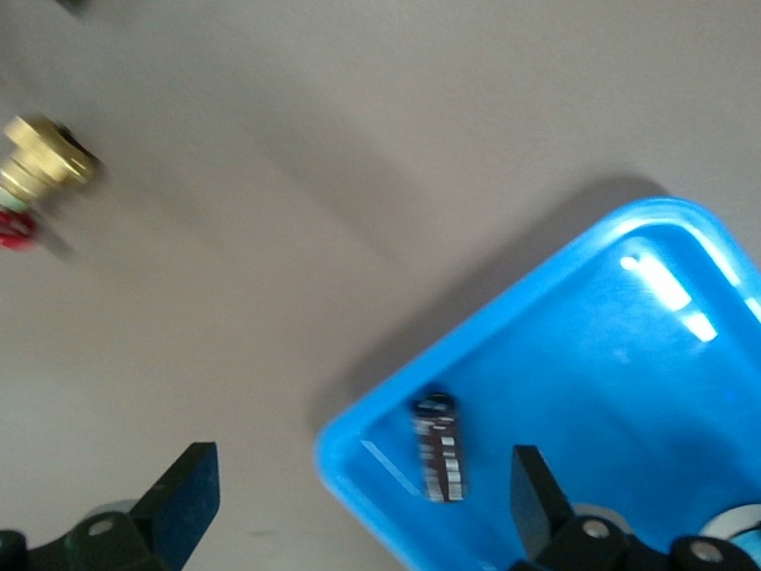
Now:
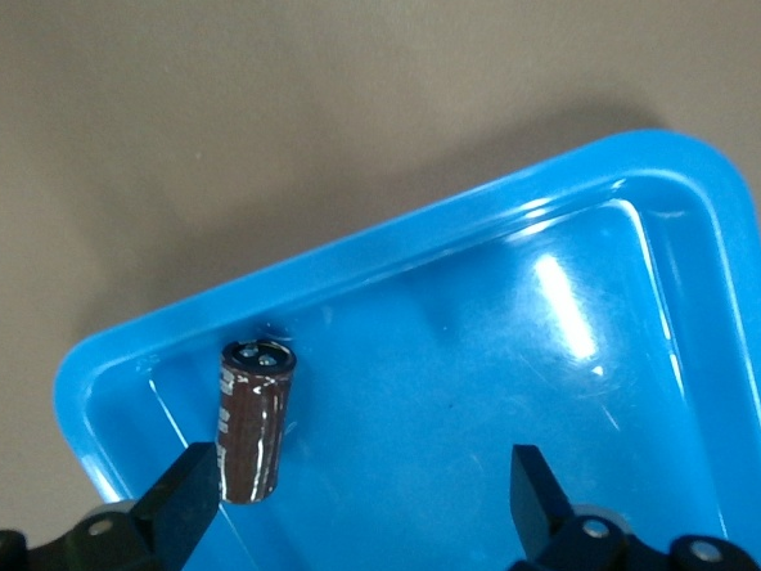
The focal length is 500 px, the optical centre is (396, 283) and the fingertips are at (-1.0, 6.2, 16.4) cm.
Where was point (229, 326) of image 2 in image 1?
[408, 393]
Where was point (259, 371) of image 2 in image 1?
[439, 414]
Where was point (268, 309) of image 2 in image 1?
[431, 376]
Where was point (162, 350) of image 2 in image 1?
[372, 419]
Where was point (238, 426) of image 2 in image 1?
[437, 453]
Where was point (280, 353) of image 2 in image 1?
[448, 399]
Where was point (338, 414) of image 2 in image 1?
[495, 427]
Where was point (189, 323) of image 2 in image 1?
[384, 398]
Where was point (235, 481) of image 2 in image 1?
[446, 489]
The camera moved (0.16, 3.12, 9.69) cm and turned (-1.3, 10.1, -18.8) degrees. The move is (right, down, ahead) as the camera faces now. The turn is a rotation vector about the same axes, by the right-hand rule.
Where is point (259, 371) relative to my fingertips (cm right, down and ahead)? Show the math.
In image 1: (439, 414)
Lens distortion: small
Corrected for the turn = (439, 414) rotated by (1.3, -10.1, 18.8) degrees = (309, 396)
Shift in x = 309 - 259 = 50 px
Pixels from centre = 309 - 396 = -87 px
Depth = (focal length × move right - pixels from centre × move ahead) / shift = (500 × 0.16 - (-87) × 9.69) / 50 = (80 - (-843.03)) / 50 = 923.03 / 50 = 18.5 cm
Right of the camera = (x - centre x) × depth / focal length = (259 - 396) × 18.5 / 500 = -5.1 cm
Down from the camera = (y - centre y) × depth / focal length = (371 - 283) × 18.5 / 500 = 3.3 cm
From the fingertips = (right, down, depth) - fingertips = (-5.1, 3.3, 18.5) - (-1.0, 6.2, 16.4) = (-4.1, -2.9, 2.1) cm
Between the fingers? no
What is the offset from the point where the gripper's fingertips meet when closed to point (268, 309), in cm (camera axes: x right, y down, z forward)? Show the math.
In image 1: (431, 376)
Lens distortion: small
Corrected for the turn = (431, 376) rotated by (1.3, -10.1, 18.8) degrees = (314, 357)
Shift in y = 357 - 309 = 48 px
Pixels from centre = 357 - 283 = 74 px
Depth = (focal length × move down - pixels from centre × move ahead) / shift = (500 × 3.12 - 74 × 9.69) / 48 = (1560 - 717.06) / 48 = 842.94 / 48 = 17.6 cm
Right of the camera = (x - centre x) × depth / focal length = (268 - 396) × 17.6 / 500 = -4.5 cm
Down from the camera = (y - centre y) × depth / focal length = (309 - 283) × 17.6 / 500 = 0.9 cm
From the fingertips = (right, down, depth) - fingertips = (-4.5, 0.9, 17.6) - (-1.0, 6.2, 16.4) = (-3.5, -5.3, 1.2) cm
Between the fingers? no
